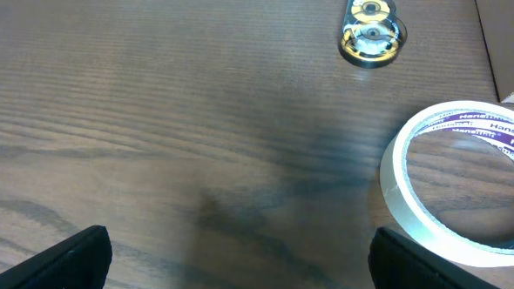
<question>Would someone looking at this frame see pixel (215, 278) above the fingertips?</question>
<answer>No.</answer>
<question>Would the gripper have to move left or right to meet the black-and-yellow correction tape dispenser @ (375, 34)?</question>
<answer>Right.</answer>
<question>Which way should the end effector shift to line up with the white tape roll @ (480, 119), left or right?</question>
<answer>Right.</answer>
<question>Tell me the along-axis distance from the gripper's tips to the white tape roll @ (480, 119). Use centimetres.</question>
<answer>8.7 centimetres.</answer>
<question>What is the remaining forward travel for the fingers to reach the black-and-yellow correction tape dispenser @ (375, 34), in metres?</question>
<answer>0.156 metres.</answer>
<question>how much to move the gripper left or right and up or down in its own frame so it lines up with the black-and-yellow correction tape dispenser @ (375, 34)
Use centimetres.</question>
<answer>Right 10.4 centimetres and up 5.3 centimetres.</answer>
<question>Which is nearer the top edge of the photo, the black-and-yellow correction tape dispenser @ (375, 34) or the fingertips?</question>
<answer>The black-and-yellow correction tape dispenser @ (375, 34).</answer>
